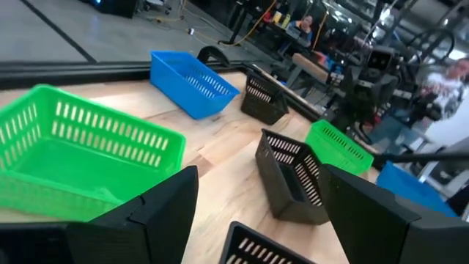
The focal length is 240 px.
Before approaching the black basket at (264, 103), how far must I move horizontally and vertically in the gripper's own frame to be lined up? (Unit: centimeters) Move 4.9 centimeters to the right and 5.6 centimeters down.
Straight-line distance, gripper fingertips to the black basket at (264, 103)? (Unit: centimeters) I estimate 41.7 centimeters.
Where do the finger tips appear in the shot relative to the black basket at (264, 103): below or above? The finger tips appear below the black basket at (264, 103) in the shot.
